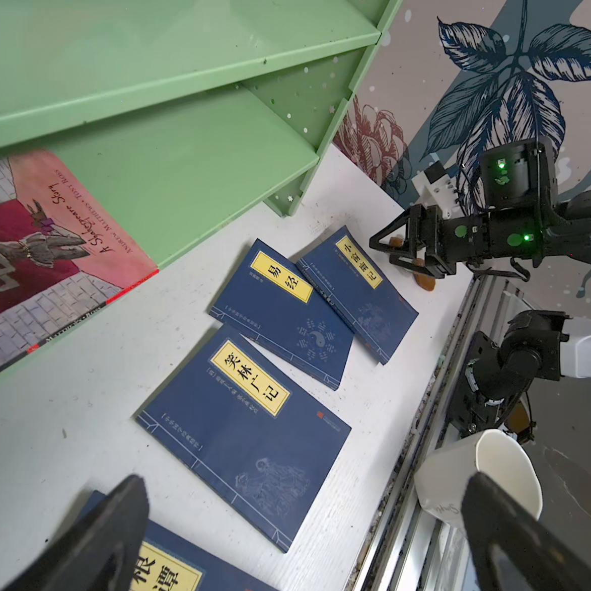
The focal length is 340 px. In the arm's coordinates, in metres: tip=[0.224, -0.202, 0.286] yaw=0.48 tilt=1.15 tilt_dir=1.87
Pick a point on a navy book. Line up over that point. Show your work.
Navy book: pixel (234, 418)
Spot straight below the gripper: (185, 546)
Error right in the image ≈ 0.029 m
Error up in the image ≈ 0.104 m
Image right, in the arm's axes = (cos(yaw), sin(yaw)) = (cos(0.48), sin(0.48)) = (0.887, 0.462)
Image up, in the arm's axes = (-sin(yaw), cos(yaw)) = (-0.462, 0.887)
Move = error right × image right + error up × image up = 0.029 × (0.887, 0.462) + 0.104 × (-0.462, 0.887) = (-0.022, 0.106) m
Target = tip + move = (0.224, -0.202) + (-0.022, 0.106) = (0.202, -0.096) m
Length of the move = √((-0.022)² + 0.106²) = 0.108 m
Lined up to begin with (within 0.02 m)? 0.108 ≥ 0.02, so no
